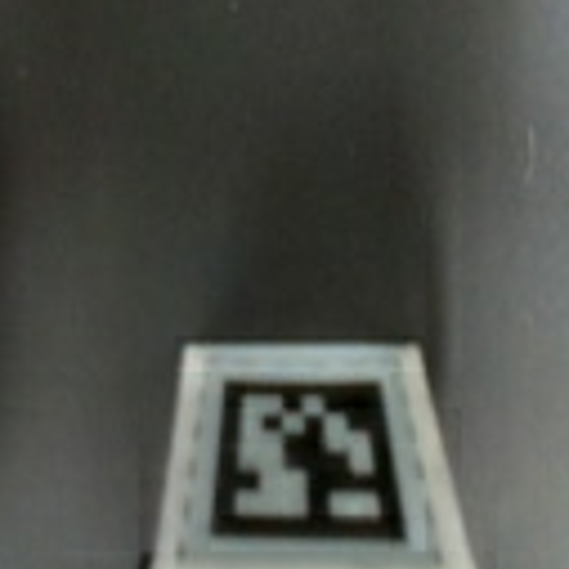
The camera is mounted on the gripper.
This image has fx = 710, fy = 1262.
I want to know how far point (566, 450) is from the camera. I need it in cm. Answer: I'd say 9.8 centimeters.
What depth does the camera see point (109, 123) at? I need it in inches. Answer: Estimated at 3.5 inches.
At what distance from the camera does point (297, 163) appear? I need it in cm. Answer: About 9.0 centimeters from the camera.
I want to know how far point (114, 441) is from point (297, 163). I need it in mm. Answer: 34 millimeters
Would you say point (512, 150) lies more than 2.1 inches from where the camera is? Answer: Yes.
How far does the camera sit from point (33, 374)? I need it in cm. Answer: I'd estimate 9.5 centimeters.
